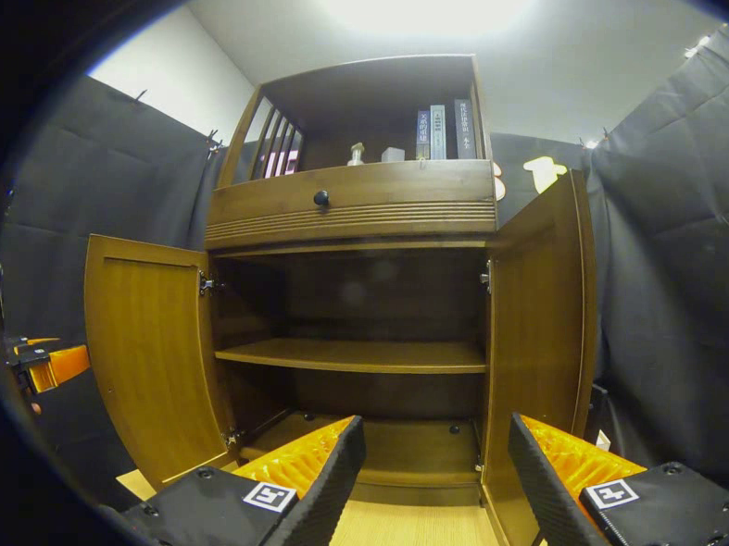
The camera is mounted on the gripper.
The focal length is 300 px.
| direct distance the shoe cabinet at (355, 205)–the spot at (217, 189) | 14 inches |
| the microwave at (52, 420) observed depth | No microwave in this image |
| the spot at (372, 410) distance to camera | 33 inches |
